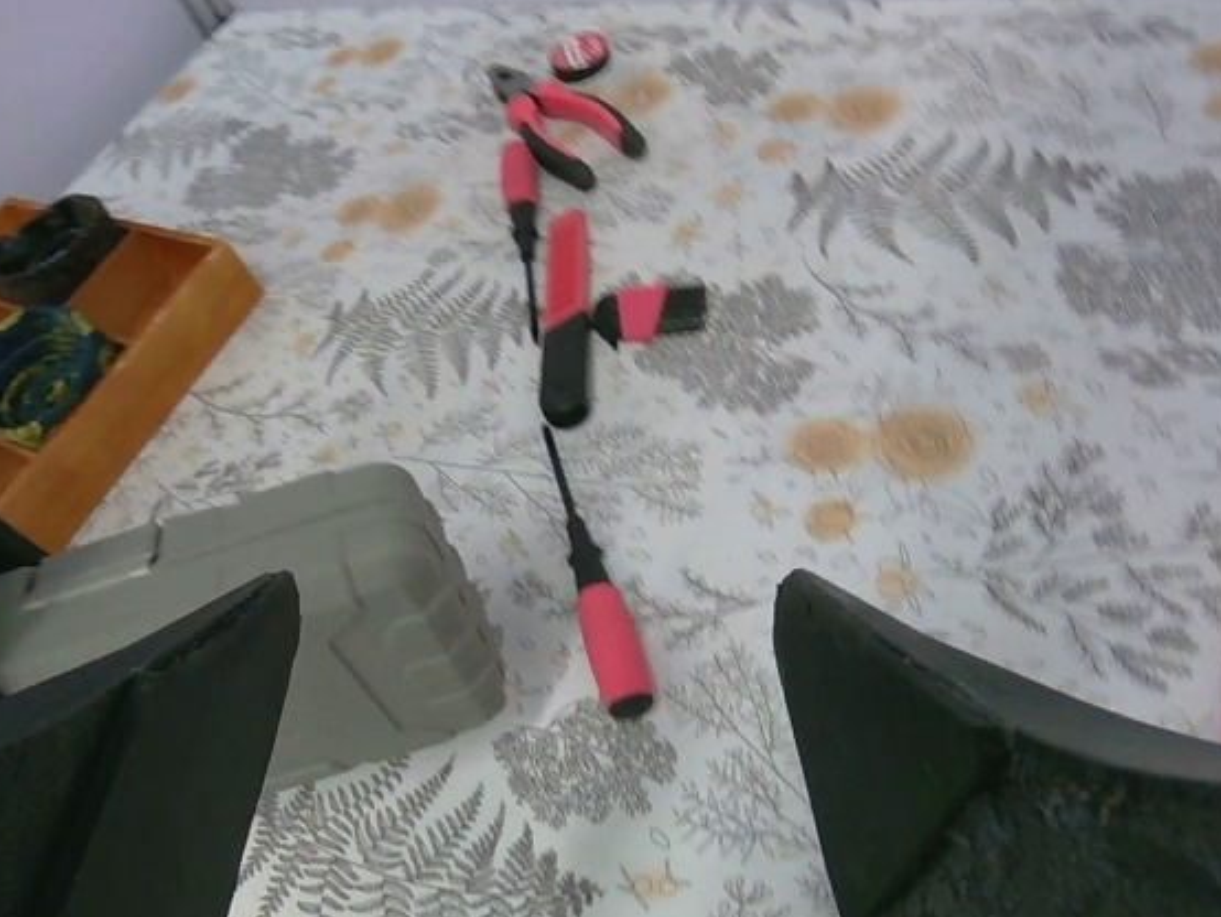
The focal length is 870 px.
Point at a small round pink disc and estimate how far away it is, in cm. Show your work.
Pixel: (585, 54)
Opposite edges: (552, 70), (607, 42)
Size in pixels = √((607 - 552)² + (70 - 42)²) = 62 px
Physical size ≈ 4.2 cm
Depth = focal length × physical size / size in pixels = 870 × 4.2 / 62 = 58.9 cm
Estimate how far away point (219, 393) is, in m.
0.534
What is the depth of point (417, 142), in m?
0.620
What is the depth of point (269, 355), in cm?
53.8
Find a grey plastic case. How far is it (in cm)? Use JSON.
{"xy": [400, 671], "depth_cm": 26.8}
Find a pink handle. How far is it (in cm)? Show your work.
Pixel: (620, 666)
Opposite edges: (592, 585), (635, 714)
Size in pixels = √((635 - 592)² + (714 - 585)²) = 136 px
Physical size ≈ 5.6 cm
Depth = focal length × physical size / size in pixels = 870 × 5.6 / 136 = 35.8 cm
